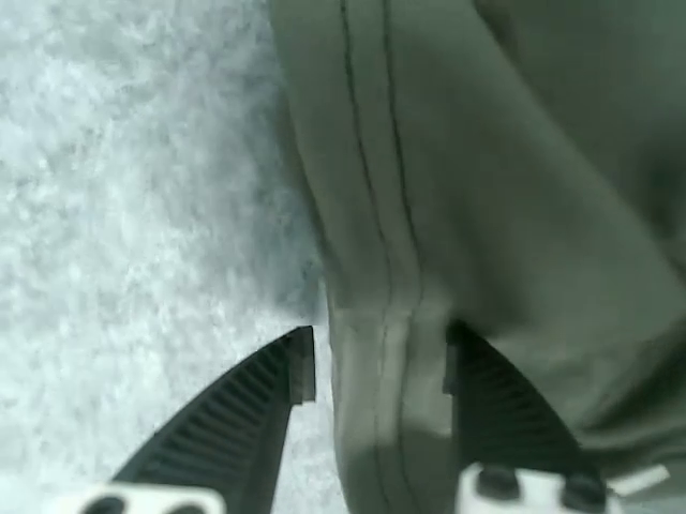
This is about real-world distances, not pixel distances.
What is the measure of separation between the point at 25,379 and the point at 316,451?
86 mm

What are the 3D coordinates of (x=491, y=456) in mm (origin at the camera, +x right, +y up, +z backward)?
(26, -34, -84)

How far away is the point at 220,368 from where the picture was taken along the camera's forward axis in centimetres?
13.5

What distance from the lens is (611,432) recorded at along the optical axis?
5.27 inches

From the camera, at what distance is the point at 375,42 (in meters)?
0.094

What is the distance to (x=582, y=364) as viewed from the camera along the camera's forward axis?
126 millimetres

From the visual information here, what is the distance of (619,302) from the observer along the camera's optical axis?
11.8 cm

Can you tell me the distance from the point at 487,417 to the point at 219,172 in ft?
0.256

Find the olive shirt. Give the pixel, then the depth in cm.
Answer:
(482, 214), 11.0 cm

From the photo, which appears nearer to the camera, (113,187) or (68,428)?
(113,187)

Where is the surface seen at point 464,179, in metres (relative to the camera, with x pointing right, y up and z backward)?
(0.027, 0.017, -0.106)

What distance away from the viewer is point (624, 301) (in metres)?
0.118

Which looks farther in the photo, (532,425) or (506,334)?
(506,334)

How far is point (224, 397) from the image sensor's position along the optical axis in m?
0.100

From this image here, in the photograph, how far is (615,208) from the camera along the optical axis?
10.9 cm

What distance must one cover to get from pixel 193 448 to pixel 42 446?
0.089 metres

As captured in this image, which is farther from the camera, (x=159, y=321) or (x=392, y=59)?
(x=159, y=321)

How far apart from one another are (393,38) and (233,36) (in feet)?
0.111
